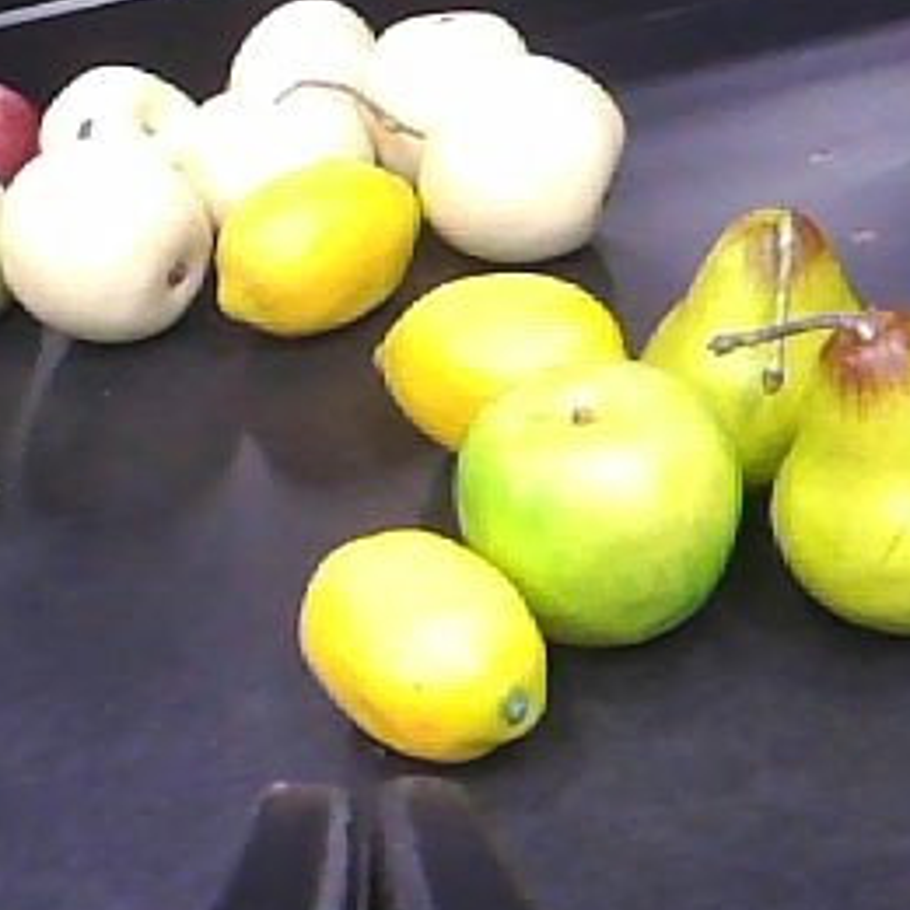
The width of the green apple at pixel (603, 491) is 0.071 m.
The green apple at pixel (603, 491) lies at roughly 0.458 m from the camera.
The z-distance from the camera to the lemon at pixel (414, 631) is 0.449 m.
